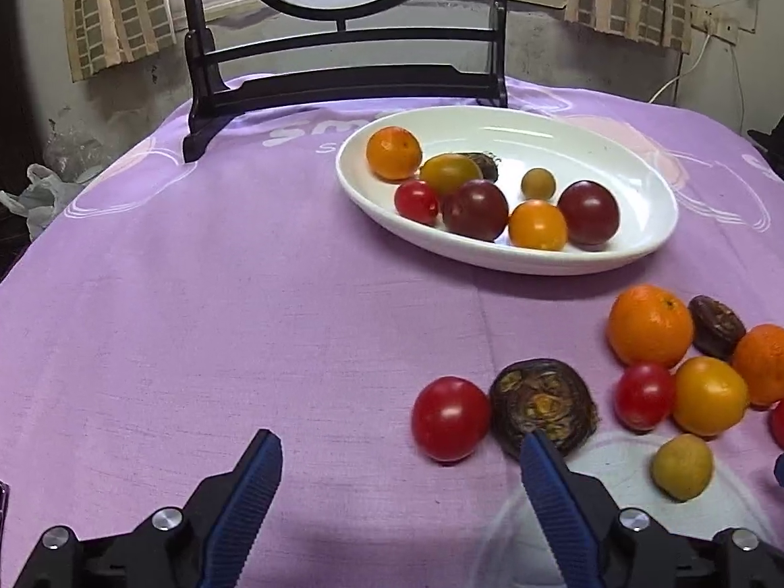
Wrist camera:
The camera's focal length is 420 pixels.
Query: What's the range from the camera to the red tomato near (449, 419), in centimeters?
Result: 15 cm
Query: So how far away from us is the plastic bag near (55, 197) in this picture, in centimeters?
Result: 73 cm
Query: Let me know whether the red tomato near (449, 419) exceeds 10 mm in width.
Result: Yes
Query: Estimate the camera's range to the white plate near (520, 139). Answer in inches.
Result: 14 in
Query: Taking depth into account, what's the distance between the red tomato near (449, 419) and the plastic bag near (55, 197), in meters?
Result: 1.12 m
